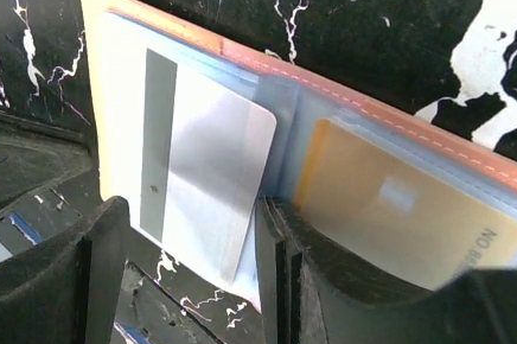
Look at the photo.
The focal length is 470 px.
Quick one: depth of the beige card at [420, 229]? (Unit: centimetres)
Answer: 11.6 centimeters.
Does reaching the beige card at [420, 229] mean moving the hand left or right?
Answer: Right.
